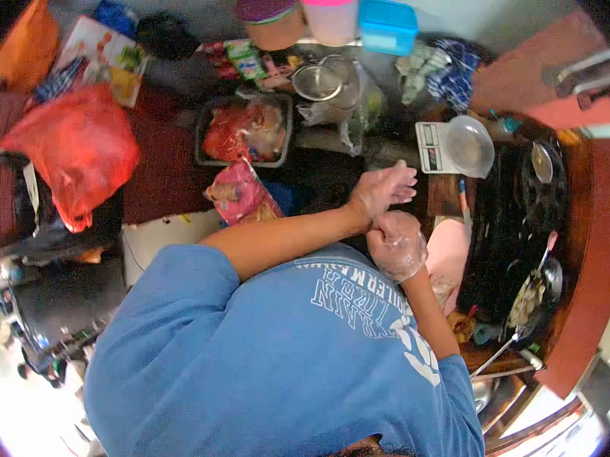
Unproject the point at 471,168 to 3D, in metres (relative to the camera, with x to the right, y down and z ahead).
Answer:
(0.488, -0.180, 0.546)

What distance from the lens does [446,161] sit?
0.571 m

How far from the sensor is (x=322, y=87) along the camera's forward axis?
682 mm

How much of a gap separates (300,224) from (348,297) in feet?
0.480

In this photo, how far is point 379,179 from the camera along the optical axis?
0.361 meters

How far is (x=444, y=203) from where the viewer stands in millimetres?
619

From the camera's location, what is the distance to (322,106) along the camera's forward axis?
0.742 m

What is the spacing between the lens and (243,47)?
0.479m

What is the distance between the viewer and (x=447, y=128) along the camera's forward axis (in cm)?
54.2

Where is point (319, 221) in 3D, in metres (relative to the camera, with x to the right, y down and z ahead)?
(0.024, -0.012, 0.384)

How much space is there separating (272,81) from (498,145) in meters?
0.759

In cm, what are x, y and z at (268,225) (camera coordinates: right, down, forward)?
(-5.9, -0.4, 37.6)

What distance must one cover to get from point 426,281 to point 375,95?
70.1 cm

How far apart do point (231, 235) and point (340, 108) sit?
0.593 meters

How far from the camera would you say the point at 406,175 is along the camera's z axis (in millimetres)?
388

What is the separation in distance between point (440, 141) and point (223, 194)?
2.616ft

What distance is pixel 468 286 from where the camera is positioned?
0.611m
